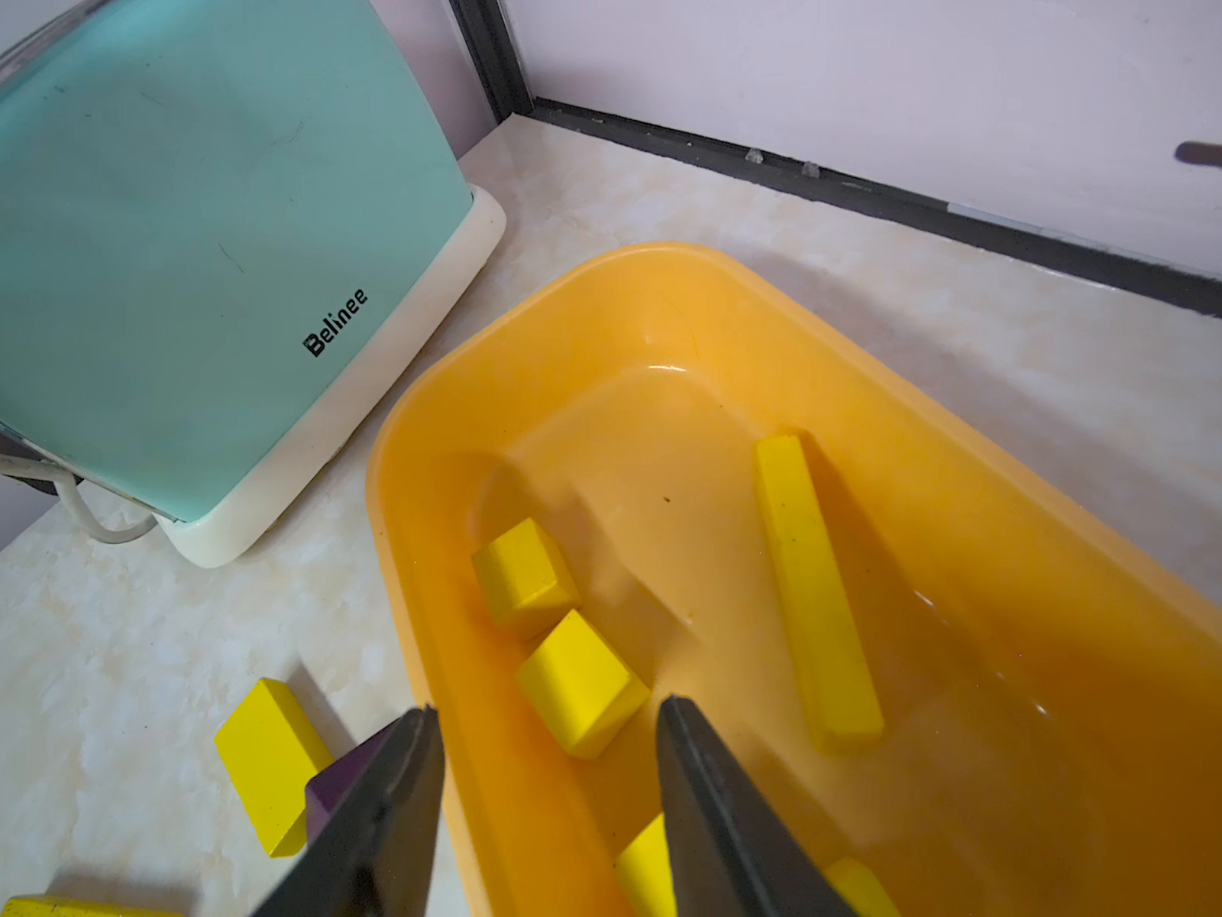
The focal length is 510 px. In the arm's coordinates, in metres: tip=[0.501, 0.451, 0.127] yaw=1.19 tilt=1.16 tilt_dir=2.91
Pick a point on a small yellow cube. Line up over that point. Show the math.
Small yellow cube: at (645, 876)
Where the gripper would land: (646, 798)
Gap right in the picture ≈ 0.003 m
Gap up in the picture ≈ -0.019 m
Picture right, in the arm's axes = (cos(yaw), sin(yaw)) = (cos(1.19), sin(1.19)) = (0.372, 0.928)
Picture up, in the arm's axes = (-sin(yaw), cos(yaw)) = (-0.928, 0.372)
Move = gap right × picture right + gap up × picture up = 0.003 × (0.372, 0.928) + (-0.019) × (-0.928, 0.372) = (0.019, -0.004) m
Goal = tip + move = (0.501, 0.451) + (0.019, -0.004) = (0.520, 0.447) m
Distance to move = √(0.019² + (-0.004)²) = 0.019 m
Lined up before moving (within 0.02 m)? 0.019 < 0.02, so yes
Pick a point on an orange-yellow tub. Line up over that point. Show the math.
Orange-yellow tub: at (1078, 775)
Where the gripper would land: (646, 798)
Gap right in the picture ≈ 0.117 m
Gap up in the picture ≈ 0.002 m
Picture right, in the arm's axes = (cos(yaw), sin(yaw)) = (cos(1.19), sin(1.19)) = (0.372, 0.928)
Picture up, in the arm's axes = (-sin(yaw), cos(yaw)) = (-0.928, 0.372)
Move = gap right × picture right + gap up × picture up = 0.117 × (0.372, 0.928) + 0.002 × (-0.928, 0.372) = (0.042, 0.109) m
Goal = tip + move = (0.501, 0.451) + (0.042, 0.109) = (0.543, 0.560) m
Distance to move = √(0.042² + 0.109²) = 0.117 m
Lined up before moving (within 0.02 m)? 0.117 ≥ 0.02, so no
